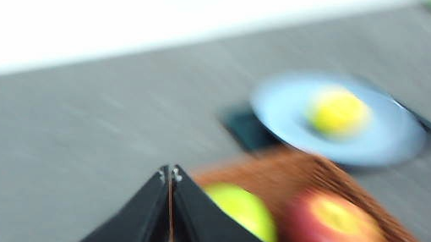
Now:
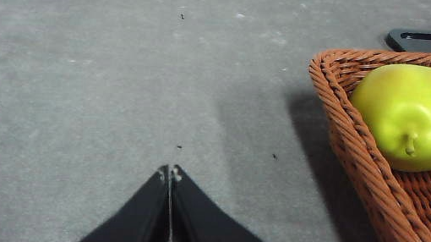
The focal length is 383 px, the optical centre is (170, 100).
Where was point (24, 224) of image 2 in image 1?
out of view
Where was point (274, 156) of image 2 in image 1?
out of view
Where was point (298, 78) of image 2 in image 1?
hidden
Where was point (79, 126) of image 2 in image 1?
out of view
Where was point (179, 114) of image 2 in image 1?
out of view
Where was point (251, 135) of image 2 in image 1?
out of view
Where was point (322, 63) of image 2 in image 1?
hidden
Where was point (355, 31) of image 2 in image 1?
[200, 117]
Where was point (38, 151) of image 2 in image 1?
out of view
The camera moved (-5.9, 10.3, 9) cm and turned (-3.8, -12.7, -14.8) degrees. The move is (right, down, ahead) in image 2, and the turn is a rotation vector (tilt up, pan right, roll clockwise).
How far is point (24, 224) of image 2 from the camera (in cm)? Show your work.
In image 1: out of view, so can't triangulate
Depth ≈ 23.7 cm
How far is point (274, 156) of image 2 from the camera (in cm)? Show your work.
In image 1: out of view, so can't triangulate
Depth ≈ 29.6 cm
